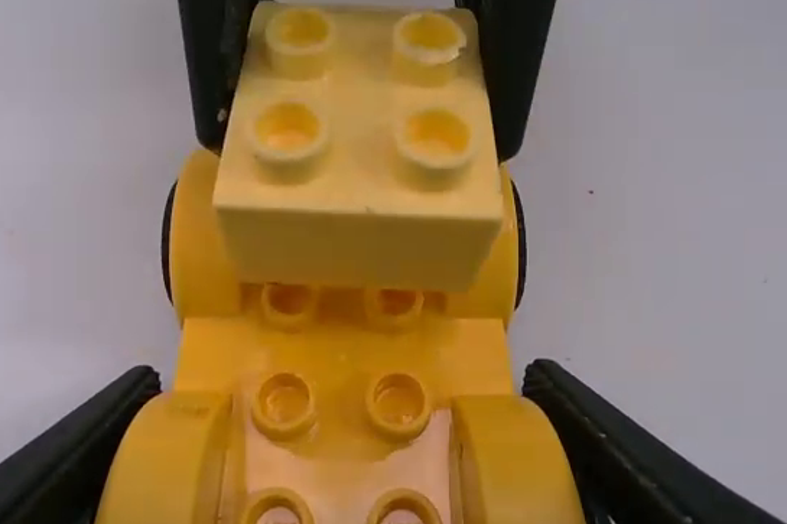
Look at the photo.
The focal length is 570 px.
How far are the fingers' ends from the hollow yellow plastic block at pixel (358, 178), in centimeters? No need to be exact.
~4 centimeters.

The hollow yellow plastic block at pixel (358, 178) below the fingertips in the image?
No.

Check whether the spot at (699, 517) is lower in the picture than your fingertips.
Yes.

